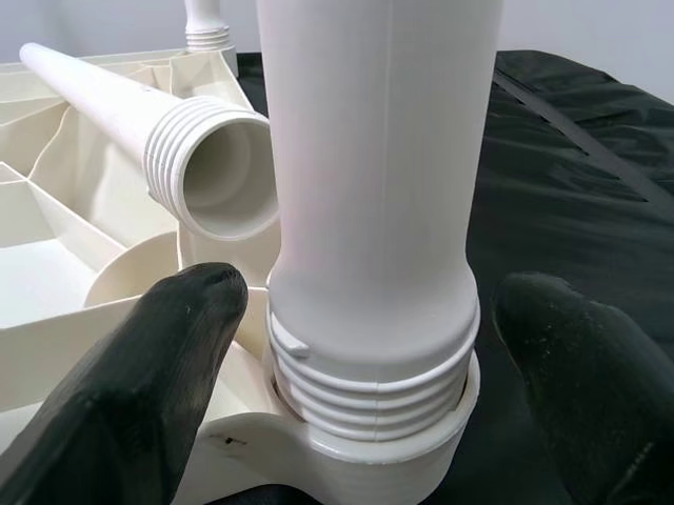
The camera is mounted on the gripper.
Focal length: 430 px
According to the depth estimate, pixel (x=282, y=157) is 6.8 centimeters from the camera.
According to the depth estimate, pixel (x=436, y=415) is 9.0 centimeters from the camera.
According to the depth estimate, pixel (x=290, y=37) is 5.7 centimeters from the camera.
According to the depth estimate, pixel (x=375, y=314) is 7.7 centimeters from the camera.
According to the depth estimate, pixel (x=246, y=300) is 9.4 centimeters from the camera.
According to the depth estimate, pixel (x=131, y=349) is 6.0 centimeters from the camera.
